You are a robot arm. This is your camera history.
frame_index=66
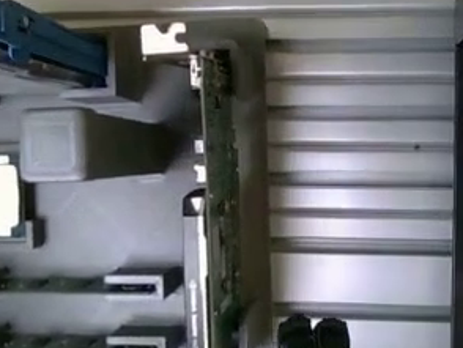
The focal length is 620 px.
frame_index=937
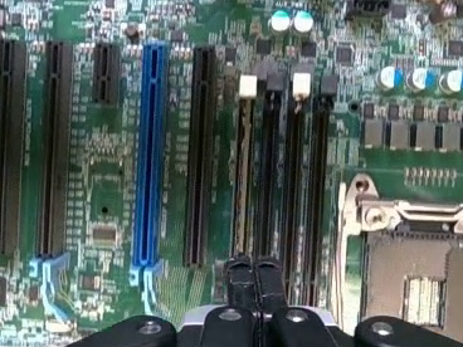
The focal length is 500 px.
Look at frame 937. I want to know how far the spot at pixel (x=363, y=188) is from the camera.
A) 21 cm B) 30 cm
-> A
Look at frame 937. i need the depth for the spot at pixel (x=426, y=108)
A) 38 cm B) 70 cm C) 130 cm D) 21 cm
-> D
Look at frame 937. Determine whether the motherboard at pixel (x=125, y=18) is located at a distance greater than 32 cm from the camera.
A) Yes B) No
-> B
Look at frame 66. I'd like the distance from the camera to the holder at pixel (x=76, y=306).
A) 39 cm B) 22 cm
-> A
